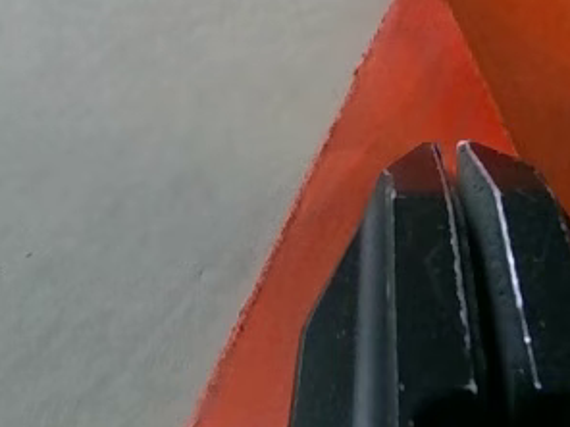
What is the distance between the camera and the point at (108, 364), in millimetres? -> 101 mm
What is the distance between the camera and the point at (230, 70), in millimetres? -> 115 mm
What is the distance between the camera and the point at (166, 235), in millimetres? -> 107 mm
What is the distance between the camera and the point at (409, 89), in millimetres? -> 110 mm
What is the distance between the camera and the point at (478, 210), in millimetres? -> 75 mm
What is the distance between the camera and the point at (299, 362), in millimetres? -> 67 mm
